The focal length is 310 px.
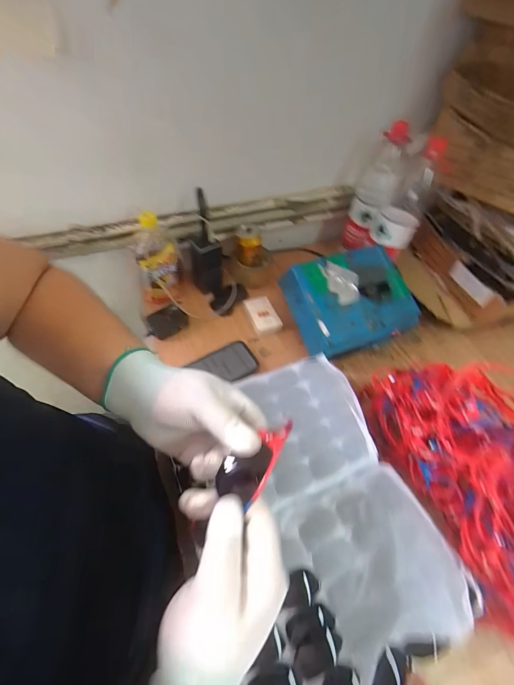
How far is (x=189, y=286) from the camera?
2.348 feet

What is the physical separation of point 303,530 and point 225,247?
62.4 cm

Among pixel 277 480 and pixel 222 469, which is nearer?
pixel 222 469

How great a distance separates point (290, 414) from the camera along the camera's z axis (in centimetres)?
47.9

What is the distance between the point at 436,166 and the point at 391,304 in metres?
0.308

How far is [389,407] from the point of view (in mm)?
542

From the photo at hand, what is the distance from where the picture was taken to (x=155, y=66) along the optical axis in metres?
0.357

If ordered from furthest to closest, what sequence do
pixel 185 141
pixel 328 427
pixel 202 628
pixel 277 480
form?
pixel 185 141, pixel 328 427, pixel 277 480, pixel 202 628

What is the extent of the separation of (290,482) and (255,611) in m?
0.235

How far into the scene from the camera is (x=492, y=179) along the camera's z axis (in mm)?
563

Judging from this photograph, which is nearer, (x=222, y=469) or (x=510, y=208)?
(x=222, y=469)

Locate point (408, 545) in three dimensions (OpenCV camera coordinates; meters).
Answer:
(0.184, 0.246, 0.371)

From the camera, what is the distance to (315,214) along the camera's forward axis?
0.800 m

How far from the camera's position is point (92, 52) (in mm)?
392

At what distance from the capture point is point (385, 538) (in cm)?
37.8

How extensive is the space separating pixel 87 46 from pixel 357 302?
21.74 inches

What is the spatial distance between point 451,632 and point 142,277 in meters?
0.701

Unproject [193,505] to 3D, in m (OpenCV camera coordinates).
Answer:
(-0.049, 0.126, 0.237)

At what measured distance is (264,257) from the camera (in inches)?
28.97

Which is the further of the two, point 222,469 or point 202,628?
point 222,469

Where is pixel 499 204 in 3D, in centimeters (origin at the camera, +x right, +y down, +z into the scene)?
(44.9, -25.6, 56.9)

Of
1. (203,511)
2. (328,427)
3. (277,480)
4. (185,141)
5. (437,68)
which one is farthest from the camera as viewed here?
(437,68)

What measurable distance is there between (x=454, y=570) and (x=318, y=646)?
18.0 centimetres
